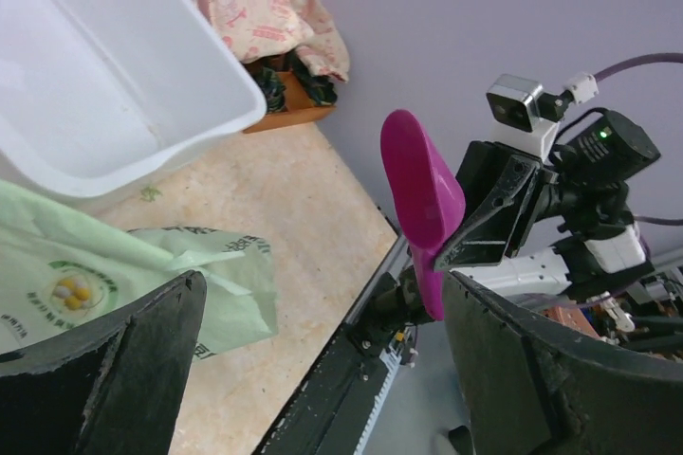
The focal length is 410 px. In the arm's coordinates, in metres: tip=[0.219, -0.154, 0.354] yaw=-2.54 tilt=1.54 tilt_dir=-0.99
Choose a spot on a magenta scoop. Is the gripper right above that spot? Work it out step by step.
Magenta scoop: pixel (425, 187)
Spot straight below the gripper: (83, 434)
Offset right in the image ≈ 0.107 m
Offset up in the image ≈ 0.126 m
Image right, in the arm's axes = (cos(yaw), sin(yaw)) = (cos(-2.54), sin(-2.54)) = (-0.824, -0.566)
Image up, in the arm's axes = (-sin(yaw), cos(yaw)) = (0.566, -0.824)
Move = offset right × image right + offset up × image up = 0.107 × (-0.824, -0.566) + 0.126 × (0.566, -0.824) = (-0.017, -0.164) m
Target = tip + move = (0.219, -0.154) + (-0.017, -0.164) = (0.202, -0.318) m
Length of the move = √((-0.017)² + (-0.164)²) = 0.165 m
Lined up (within 0.02 m)? 0.165 ≥ 0.02, so no
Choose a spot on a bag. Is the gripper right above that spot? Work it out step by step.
Bag: pixel (28, 267)
Spot straight below the gripper: (83, 434)
Offset right in the image ≈ -0.090 m
Offset up in the image ≈ 0.041 m
Image right, in the arm's axes = (cos(yaw), sin(yaw)) = (cos(-2.54), sin(-2.54)) = (-0.824, -0.566)
Image up, in the arm's axes = (-sin(yaw), cos(yaw)) = (0.566, -0.824)
Move = offset right × image right + offset up × image up = -0.090 × (-0.824, -0.566) + 0.041 × (0.566, -0.824) = (0.097, 0.017) m
Target = tip + move = (0.219, -0.154) + (0.097, 0.017) = (0.316, -0.137) m
Length of the move = √(0.097² + 0.017²) = 0.098 m
Lined up (within 0.02 m)? 0.098 ≥ 0.02, so no
